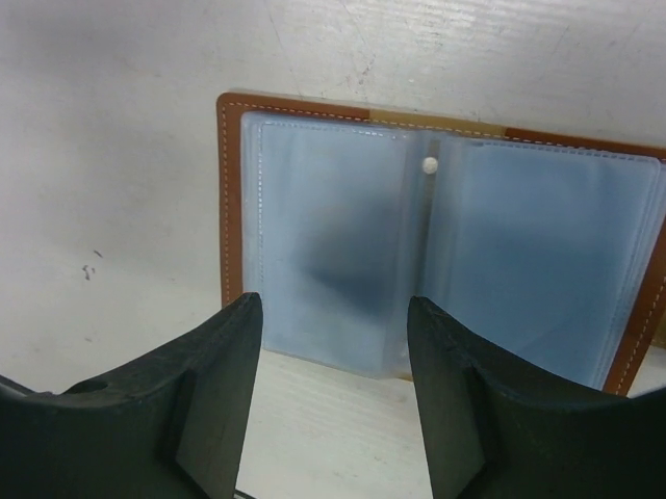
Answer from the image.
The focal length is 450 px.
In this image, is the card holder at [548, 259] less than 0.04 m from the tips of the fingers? nope
